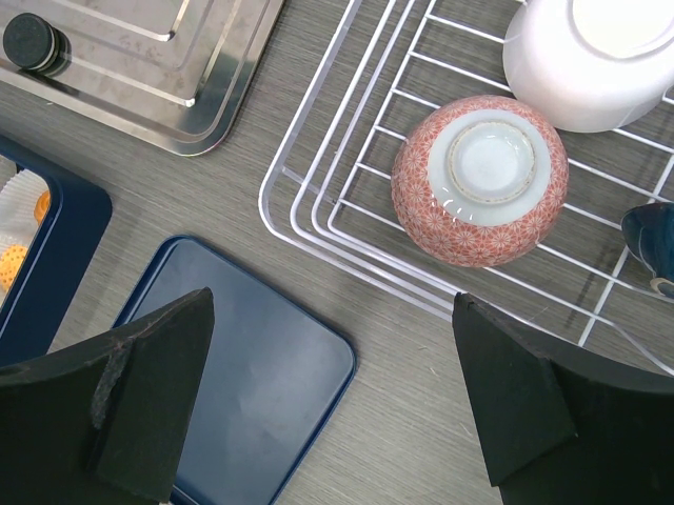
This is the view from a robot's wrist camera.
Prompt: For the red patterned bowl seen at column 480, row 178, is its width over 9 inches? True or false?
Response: False

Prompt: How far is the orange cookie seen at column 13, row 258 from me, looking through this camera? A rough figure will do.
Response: 13 inches

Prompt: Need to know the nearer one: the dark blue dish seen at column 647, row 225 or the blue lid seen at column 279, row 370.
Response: The dark blue dish

